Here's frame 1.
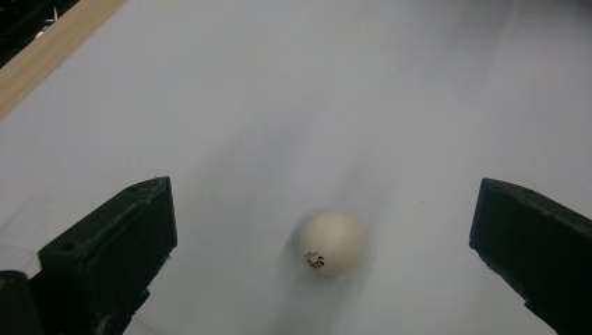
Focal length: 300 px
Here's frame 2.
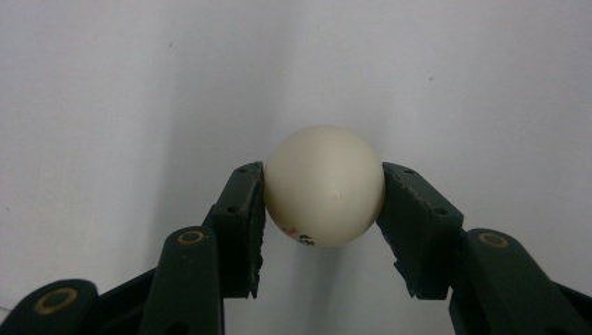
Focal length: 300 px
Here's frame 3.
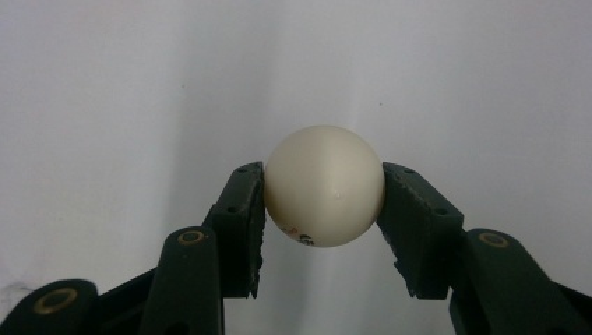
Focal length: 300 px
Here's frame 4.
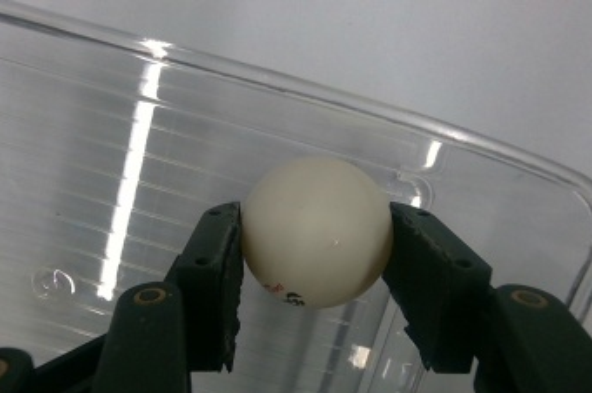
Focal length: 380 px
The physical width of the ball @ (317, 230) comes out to 1.3 in.
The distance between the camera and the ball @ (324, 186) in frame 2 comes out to 3.0 in.
